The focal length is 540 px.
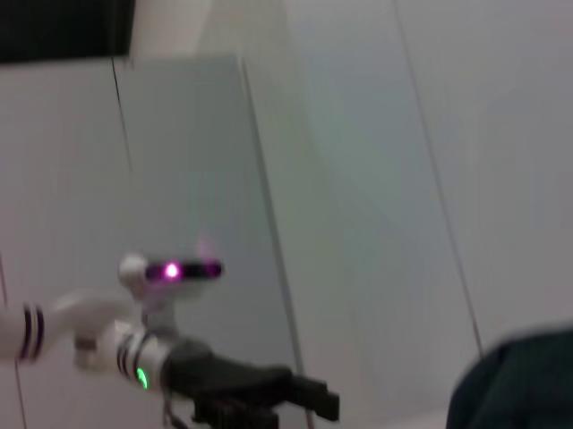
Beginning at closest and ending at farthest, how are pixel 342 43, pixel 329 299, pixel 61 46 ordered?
1. pixel 342 43
2. pixel 329 299
3. pixel 61 46

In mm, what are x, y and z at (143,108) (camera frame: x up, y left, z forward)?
(310, 427, 1560)

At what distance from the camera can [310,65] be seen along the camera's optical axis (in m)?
1.121

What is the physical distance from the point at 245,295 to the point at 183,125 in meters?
0.520

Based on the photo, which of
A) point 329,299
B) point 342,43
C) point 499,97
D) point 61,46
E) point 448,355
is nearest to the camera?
point 499,97

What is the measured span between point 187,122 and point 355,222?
2.408 ft

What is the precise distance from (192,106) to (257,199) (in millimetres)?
331

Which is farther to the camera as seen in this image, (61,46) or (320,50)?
(61,46)

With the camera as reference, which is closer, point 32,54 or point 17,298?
point 17,298

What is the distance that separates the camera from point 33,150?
1481 millimetres

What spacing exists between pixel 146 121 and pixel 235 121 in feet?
0.824

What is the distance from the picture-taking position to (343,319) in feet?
3.833

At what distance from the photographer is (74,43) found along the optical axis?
381.7 cm

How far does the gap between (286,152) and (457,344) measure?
0.699m

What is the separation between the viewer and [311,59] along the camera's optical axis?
1112 mm

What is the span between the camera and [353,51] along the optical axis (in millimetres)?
961

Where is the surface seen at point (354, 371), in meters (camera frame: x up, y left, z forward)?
(-0.331, -0.131, 1.161)

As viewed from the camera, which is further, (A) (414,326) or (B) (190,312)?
(B) (190,312)

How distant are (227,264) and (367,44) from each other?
2.607ft

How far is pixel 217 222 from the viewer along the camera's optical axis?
153.0 cm

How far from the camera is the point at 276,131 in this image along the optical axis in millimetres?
1412

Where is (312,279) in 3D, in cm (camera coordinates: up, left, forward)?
(-15.3, -4.9, 131.5)

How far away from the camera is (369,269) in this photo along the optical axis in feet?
3.341
